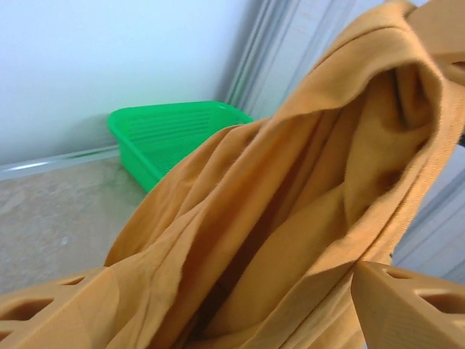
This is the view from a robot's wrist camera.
### How far is it, along the gripper's heading, from the fingertips to the t-shirt at 290,204? I need it in millimeters.
20

### What is the two-direction offset between the gripper axis and the t-shirt at 290,204? I need it in millimeters.
right: 22 and up: 16

